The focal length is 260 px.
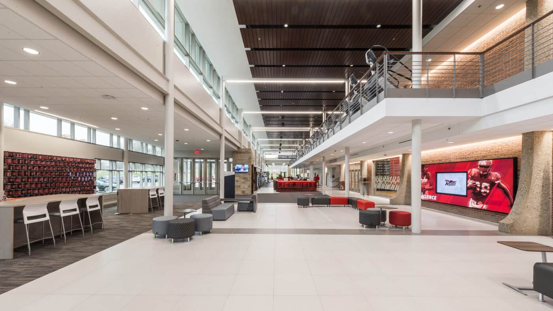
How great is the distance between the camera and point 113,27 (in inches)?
194

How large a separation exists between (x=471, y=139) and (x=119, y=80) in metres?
10.6

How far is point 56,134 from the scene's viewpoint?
1112 centimetres

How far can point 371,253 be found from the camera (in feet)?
17.8

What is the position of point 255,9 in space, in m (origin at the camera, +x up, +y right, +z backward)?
(4.74, -0.67, -8.45)

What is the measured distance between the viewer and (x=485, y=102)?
678cm

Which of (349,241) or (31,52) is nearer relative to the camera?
(31,52)

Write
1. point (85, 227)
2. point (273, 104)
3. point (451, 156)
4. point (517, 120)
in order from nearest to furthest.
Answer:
point (517, 120) < point (85, 227) < point (451, 156) < point (273, 104)

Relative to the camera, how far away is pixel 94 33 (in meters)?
4.50

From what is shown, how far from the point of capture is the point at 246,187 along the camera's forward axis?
20844 millimetres

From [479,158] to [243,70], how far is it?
11.1m

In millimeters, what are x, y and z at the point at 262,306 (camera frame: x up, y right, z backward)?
(-1899, -171, -3279)

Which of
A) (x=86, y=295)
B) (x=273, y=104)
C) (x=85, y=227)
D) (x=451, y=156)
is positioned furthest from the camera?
(x=273, y=104)

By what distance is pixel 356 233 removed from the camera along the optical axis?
730cm

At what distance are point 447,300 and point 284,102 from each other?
16232 mm

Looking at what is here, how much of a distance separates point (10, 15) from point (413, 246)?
8194 mm

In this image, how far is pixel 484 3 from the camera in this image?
743 centimetres

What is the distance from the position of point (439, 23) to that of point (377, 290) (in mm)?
9475

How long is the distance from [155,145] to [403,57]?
18063 millimetres

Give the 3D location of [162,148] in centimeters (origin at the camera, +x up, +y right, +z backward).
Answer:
(60, -978, -2247)

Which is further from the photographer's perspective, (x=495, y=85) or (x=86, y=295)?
(x=495, y=85)

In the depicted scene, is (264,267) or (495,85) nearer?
(264,267)

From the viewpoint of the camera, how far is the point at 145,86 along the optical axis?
21.8 feet
